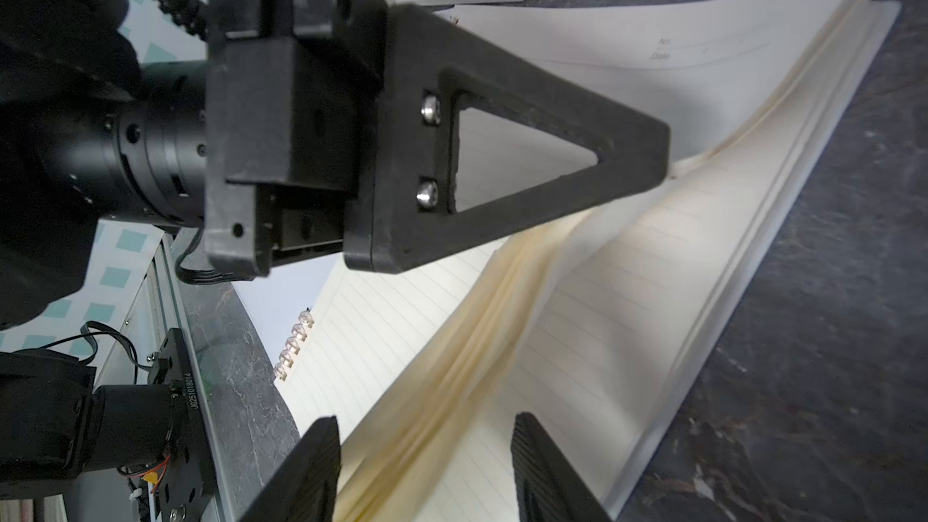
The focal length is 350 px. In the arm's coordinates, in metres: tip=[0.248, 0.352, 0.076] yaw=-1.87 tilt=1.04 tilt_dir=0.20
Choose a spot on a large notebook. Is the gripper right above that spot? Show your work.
Large notebook: pixel (747, 66)
Going straight down, the gripper lands at: (526, 434)
Gap right in the picture ≈ 0.097 m
Gap up in the picture ≈ 0.114 m
Picture right, in the arm's axes = (cos(yaw), sin(yaw)) = (cos(-1.87), sin(-1.87)) = (-0.295, -0.956)
Picture up, in the arm's axes = (-sin(yaw), cos(yaw)) = (0.956, -0.295)
Move = gap right × picture right + gap up × picture up = 0.097 × (-0.295, -0.956) + 0.114 × (0.956, -0.295) = (0.080, -0.126) m
Target = tip + move = (0.248, 0.352) + (0.080, -0.126) = (0.328, 0.226) m
Length of the move = √(0.080² + (-0.126)²) = 0.149 m
Lined up (within 0.02 m)? 0.149 ≥ 0.02, so no
